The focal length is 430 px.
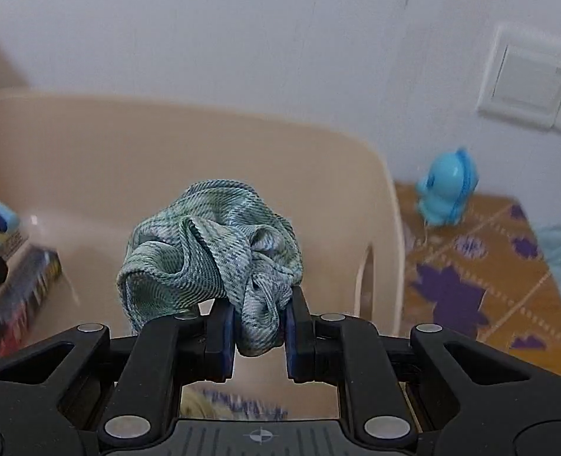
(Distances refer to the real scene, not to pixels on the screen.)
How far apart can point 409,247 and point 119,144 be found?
243 millimetres

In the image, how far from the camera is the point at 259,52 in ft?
1.199

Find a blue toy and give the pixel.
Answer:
[444, 190]

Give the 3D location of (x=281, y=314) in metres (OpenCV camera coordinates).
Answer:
(0.000, 0.025, 0.128)

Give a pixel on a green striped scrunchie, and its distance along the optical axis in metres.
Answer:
[211,250], 0.125 metres

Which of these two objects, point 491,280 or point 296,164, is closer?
point 296,164

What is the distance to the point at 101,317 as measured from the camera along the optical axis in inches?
11.08

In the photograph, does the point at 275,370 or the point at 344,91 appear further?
the point at 344,91

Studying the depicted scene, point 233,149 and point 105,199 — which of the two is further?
point 105,199

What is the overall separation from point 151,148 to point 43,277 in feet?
0.386

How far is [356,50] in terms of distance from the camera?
1.172 feet

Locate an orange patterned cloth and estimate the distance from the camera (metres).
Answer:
[488, 271], 0.343 metres

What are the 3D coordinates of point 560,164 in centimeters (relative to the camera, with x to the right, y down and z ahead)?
(30.4, -6.4, 40.4)

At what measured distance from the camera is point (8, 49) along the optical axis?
1.221 ft

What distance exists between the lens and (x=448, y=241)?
0.369 m

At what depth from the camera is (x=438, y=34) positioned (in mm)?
338

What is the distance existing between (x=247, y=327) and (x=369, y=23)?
307mm

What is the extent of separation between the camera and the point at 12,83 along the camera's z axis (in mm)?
398

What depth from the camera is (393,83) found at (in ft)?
1.224

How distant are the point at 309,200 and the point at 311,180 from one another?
15 mm
